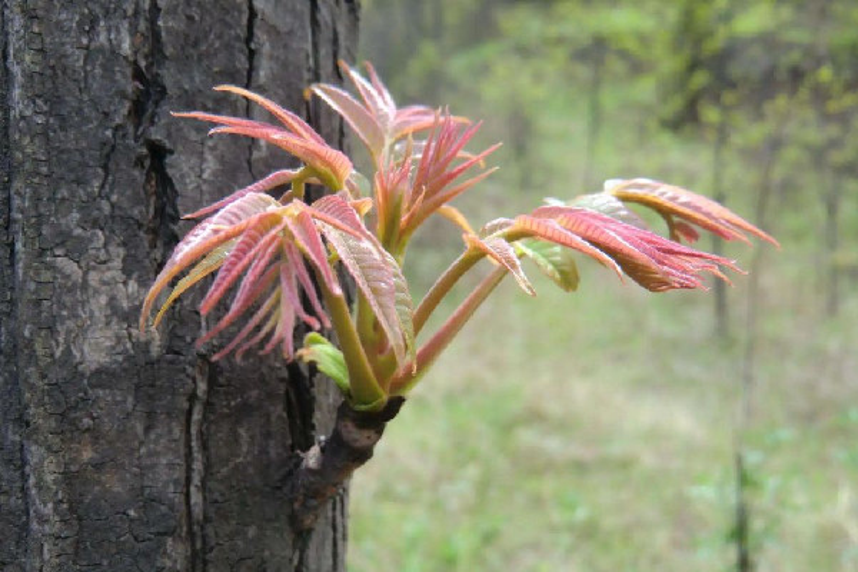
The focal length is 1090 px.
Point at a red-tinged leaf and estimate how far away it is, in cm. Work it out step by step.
Pixel: (638, 249)
Edge pixels: (536, 209), (722, 275)
Size in the image = sqrt((722 - 536)^2 + (275 - 209)^2) = 197 px
Physical size ≈ 3.4 cm
Depth = focal length * physical size / size in the image = 1090 * 3.4 / 197 = 18.8 cm
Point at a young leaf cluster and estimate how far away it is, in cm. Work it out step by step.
Pixel: (381, 226)
Edge pixels: (170, 256), (767, 235)
Size in the image = sqrt((767 - 170)^2 + (256 - 235)^2) = 597 px
Physical size ≈ 10.9 cm
Depth = focal length * physical size / size in the image = 1090 * 10.9 / 597 = 19.9 cm
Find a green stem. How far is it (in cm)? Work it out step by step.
Pixel: (446, 333)
Edge pixels: (392, 393), (504, 268)
Size in the image = sqrt((504 - 392)^2 + (393 - 268)^2) = 168 px
Physical size ≈ 3.3 cm
Depth = focal length * physical size / size in the image = 1090 * 3.3 / 168 = 21.4 cm
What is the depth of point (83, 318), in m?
0.219
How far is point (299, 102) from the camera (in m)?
0.248
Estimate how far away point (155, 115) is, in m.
0.225
